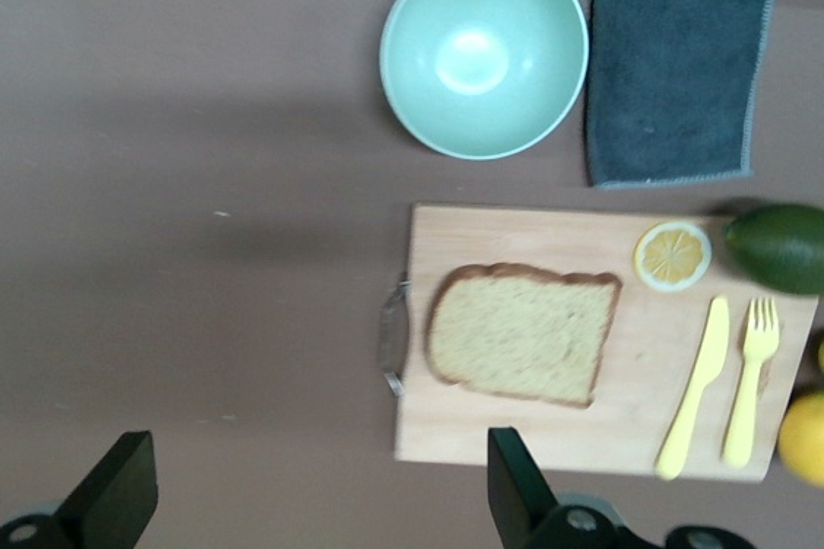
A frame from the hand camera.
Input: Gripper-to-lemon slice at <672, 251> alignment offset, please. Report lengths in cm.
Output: Right by 26.0 centimeters; up by 1.1 centimeters.
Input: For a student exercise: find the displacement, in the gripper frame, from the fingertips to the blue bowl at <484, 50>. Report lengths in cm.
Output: Right by 10.3 centimeters; up by 16.1 centimeters; forward by 26.2 centimeters.
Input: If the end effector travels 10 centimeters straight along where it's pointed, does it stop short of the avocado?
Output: Yes.
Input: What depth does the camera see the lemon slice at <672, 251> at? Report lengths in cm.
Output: About 44.3 centimeters.
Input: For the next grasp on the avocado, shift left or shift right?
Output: Right.
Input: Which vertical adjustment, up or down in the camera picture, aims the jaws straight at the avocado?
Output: Up.
